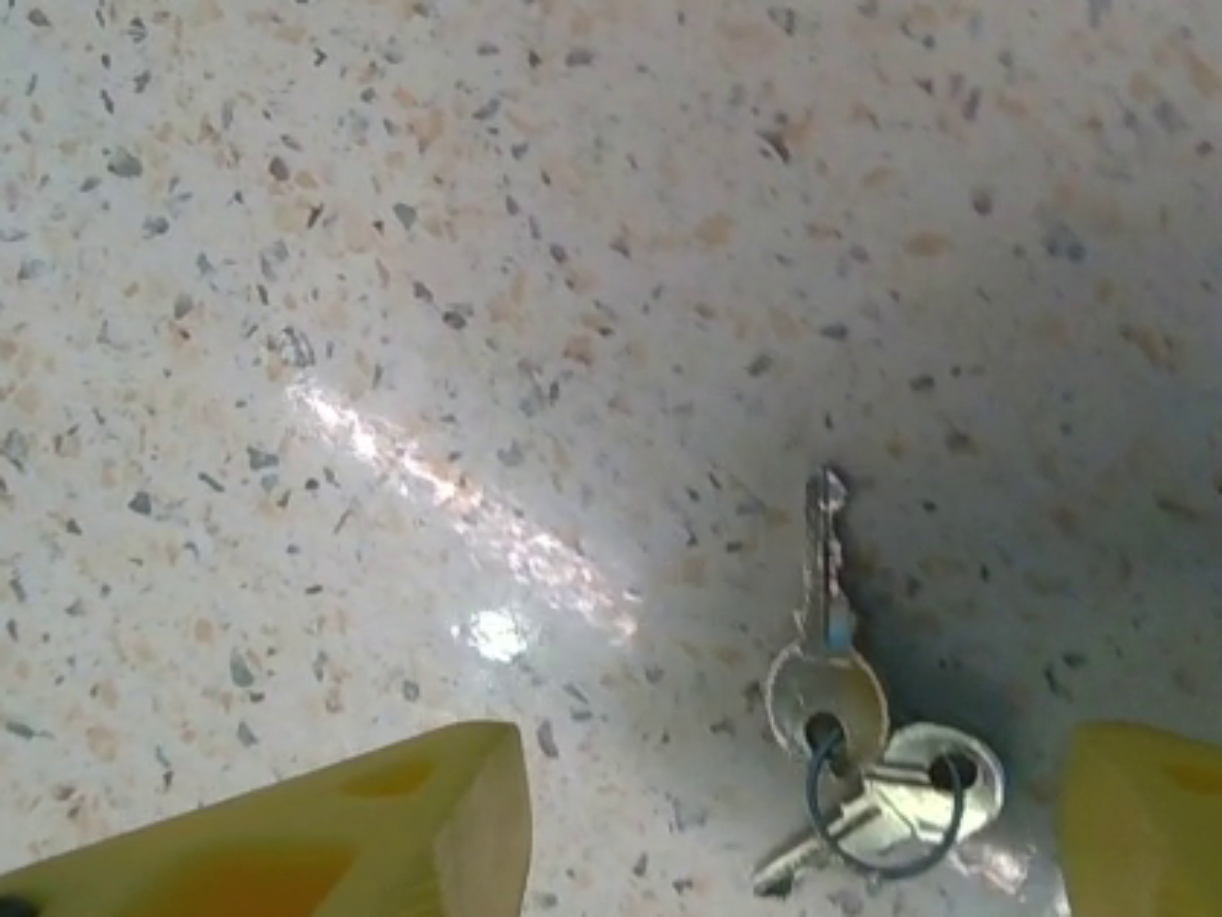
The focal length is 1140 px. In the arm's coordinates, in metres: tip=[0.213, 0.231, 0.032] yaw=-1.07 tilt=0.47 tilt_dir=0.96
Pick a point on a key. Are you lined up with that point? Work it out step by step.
Key: pixel (897, 810)
Going straight down, the gripper lands at: (836, 696)
Gap right in the image ≈ 0.006 m
Gap up in the image ≈ -0.012 m
Image right, in the arm's axes = (cos(yaw), sin(yaw)) = (cos(-1.07), sin(-1.07)) = (0.480, -0.877)
Image up, in the arm's axes = (-sin(yaw), cos(yaw)) = (0.877, 0.480)
Move = gap right × image right + gap up × image up = 0.006 × (0.480, -0.877) + (-0.012) × (0.877, 0.480) = (-0.008, -0.011) m
New position = tip + move = (0.213, 0.231) + (-0.008, -0.011) = (0.205, 0.220) m
Distance to move = √((-0.008)² + (-0.011)²) = 0.014 m
Lined up (within 0.02 m)? 0.014 < 0.02, so yes
